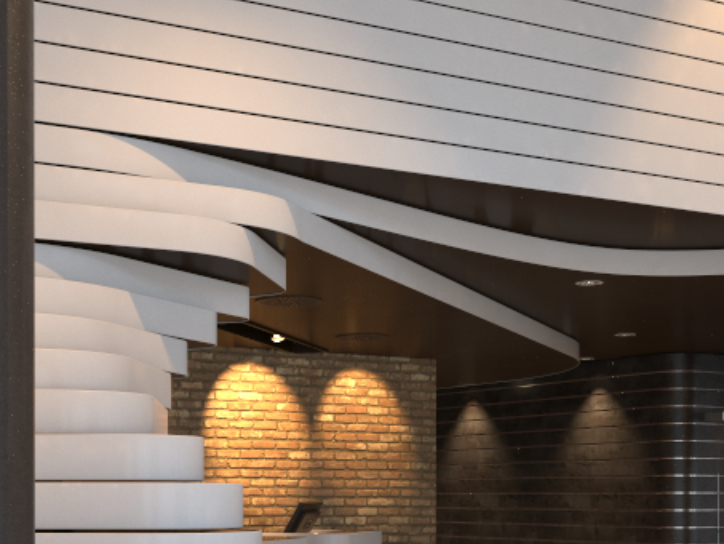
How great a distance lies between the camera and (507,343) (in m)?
12.4

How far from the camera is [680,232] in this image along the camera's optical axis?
9.38 metres

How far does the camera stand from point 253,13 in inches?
281

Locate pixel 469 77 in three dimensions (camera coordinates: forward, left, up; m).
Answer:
(7.84, -0.56, 1.01)

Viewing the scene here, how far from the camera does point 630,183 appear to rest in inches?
331

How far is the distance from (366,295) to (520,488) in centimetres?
783

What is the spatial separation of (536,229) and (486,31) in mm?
1667

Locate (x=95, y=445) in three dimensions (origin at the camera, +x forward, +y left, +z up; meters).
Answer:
(5.12, 0.98, -0.63)

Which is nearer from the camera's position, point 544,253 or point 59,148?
point 59,148

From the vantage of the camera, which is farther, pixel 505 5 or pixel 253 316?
pixel 253 316

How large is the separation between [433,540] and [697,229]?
524cm

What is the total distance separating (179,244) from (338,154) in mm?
1091

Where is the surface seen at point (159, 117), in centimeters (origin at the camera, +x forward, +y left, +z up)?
(676, 96, 71)

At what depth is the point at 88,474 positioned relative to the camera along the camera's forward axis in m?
5.10

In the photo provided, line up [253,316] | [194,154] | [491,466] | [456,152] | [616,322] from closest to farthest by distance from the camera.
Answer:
[194,154] → [456,152] → [253,316] → [616,322] → [491,466]

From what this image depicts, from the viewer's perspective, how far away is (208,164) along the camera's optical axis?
277 inches

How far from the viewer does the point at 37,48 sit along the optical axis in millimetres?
6460

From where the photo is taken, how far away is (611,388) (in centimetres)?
1559

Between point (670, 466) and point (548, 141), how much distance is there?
758cm

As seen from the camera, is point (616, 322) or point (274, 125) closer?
point (274, 125)

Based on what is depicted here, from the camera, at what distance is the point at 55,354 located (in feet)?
18.3

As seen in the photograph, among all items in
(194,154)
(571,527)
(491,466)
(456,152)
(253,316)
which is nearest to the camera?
(194,154)

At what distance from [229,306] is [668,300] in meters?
4.76
